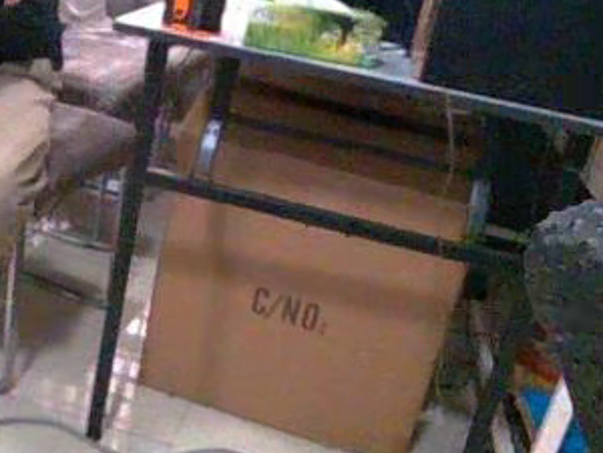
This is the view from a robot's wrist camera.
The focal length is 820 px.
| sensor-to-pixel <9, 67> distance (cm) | 134 |
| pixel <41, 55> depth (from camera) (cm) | 135 |
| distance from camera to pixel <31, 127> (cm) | 125 |
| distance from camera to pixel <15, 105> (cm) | 128 |
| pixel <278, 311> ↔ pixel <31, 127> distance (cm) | 50 |
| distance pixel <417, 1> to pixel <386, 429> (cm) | 70 |
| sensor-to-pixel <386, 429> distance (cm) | 142 |
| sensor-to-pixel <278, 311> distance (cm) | 137 |
